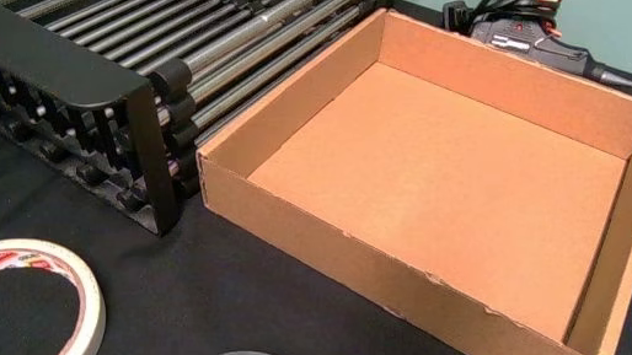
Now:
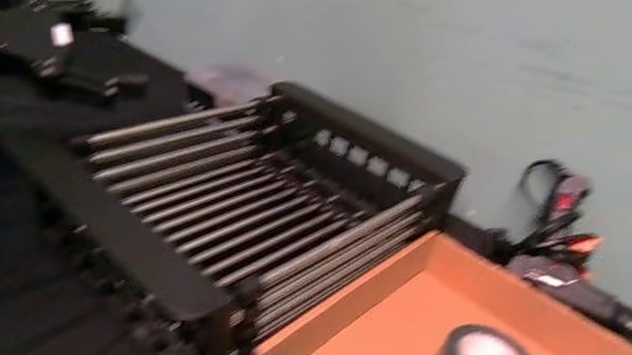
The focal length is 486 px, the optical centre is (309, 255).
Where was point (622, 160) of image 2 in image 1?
out of view
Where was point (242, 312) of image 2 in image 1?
[169, 109]
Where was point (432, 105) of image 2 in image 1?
out of view
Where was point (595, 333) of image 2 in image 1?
[570, 84]
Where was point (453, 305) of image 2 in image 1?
[415, 90]
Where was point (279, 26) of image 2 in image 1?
out of view
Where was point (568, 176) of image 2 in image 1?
out of view
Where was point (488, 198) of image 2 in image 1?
out of view
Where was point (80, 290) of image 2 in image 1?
out of view
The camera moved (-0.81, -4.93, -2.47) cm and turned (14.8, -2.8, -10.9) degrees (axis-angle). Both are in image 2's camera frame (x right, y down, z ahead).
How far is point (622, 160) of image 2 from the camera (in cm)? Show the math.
Same point in image 1: out of view, so can't triangulate
Depth by eye ≈ 38.5 cm
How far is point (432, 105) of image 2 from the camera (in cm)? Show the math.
Same point in image 1: out of view, so can't triangulate
Depth by eye ≈ 48.3 cm
